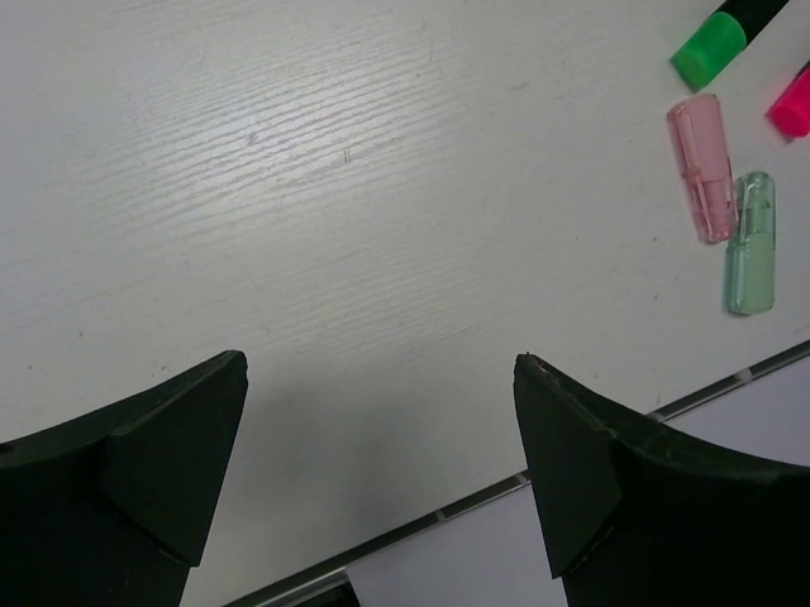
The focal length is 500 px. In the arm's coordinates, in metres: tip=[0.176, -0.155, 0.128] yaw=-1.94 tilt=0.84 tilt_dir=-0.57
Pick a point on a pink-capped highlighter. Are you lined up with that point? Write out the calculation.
Pink-capped highlighter: pixel (696, 119)
Where the gripper would land if lowered straight down: (338, 325)
Error right in the image ≈ 0.200 m
Error up in the image ≈ 0.117 m
Image right, in the arm's axes = (cos(yaw), sin(yaw)) = (cos(-1.94), sin(-1.94)) = (-0.361, -0.933)
Image up, in the arm's axes = (-sin(yaw), cos(yaw)) = (0.933, -0.361)
Move = error right * image right + error up * image up = 0.200 * (-0.361, -0.933) + 0.117 * (0.933, -0.361) = (0.037, -0.229) m
Target = tip + move = (0.176, -0.155) + (0.037, -0.229) = (0.213, -0.384) m
Length of the move = sqrt(0.037^2 + (-0.229)^2) = 0.232 m
Lined up (within 0.02 m)? 0.232 >= 0.02, so no
